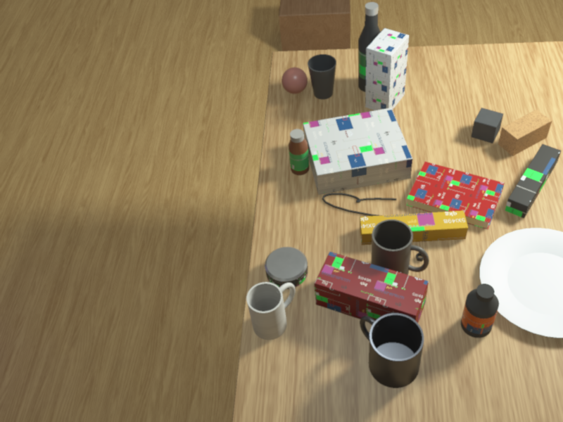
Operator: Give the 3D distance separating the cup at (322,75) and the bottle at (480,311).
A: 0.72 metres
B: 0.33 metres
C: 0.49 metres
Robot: A: 0.72 metres
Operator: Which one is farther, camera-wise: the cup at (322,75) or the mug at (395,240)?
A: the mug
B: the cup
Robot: B: the cup
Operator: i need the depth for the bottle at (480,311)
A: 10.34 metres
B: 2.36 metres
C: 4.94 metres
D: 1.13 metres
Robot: D: 1.13 metres
